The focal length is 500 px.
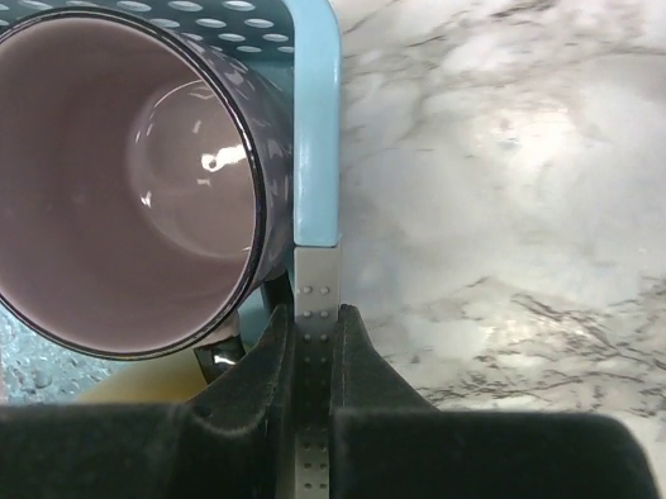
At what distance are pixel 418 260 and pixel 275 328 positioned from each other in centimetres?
9.8

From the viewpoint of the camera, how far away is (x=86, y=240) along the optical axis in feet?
0.558

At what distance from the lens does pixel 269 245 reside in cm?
13.4

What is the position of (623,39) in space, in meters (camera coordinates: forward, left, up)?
(0.175, -0.104, 0.075)

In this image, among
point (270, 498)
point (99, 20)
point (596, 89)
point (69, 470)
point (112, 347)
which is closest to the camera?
point (69, 470)

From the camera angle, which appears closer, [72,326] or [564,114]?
[72,326]

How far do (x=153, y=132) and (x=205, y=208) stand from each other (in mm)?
36

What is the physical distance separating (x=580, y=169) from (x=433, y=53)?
0.232ft

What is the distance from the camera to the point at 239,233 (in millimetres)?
191

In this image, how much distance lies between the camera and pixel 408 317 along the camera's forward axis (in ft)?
0.685

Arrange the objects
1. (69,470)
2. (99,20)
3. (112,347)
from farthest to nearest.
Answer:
(112,347) → (99,20) → (69,470)

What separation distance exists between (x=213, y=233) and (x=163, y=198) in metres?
0.023

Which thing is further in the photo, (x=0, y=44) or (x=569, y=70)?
(x=569, y=70)

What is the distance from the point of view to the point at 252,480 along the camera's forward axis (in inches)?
2.37

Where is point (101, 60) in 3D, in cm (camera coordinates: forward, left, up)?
(14.5, 6.7, 5.5)

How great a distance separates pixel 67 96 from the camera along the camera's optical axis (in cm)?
15.5

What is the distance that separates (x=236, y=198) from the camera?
0.625 ft

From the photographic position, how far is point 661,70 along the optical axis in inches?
6.85

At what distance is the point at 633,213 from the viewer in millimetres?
185

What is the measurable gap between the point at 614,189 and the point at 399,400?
0.494 feet

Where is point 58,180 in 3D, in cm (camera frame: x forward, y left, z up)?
(16.6, 9.1, 2.3)

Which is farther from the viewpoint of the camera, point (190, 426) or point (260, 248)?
point (260, 248)

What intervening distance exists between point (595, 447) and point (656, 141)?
0.187 metres
